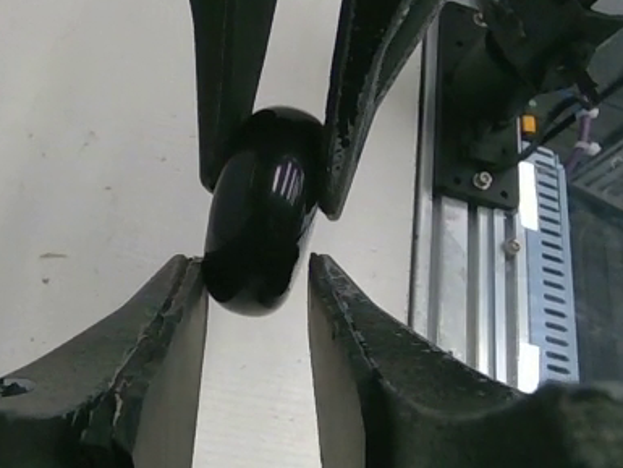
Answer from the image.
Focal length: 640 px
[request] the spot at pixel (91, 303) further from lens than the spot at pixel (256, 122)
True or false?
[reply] true
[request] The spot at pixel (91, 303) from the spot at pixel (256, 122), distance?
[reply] 10.6 in
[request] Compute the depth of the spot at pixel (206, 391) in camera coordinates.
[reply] 14.8 in
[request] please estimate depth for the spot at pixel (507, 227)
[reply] 19.7 in
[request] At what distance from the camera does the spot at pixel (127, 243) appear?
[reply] 15.4 in
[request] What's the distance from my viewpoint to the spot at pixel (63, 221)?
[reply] 15.1 in
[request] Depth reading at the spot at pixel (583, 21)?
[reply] 15.8 in
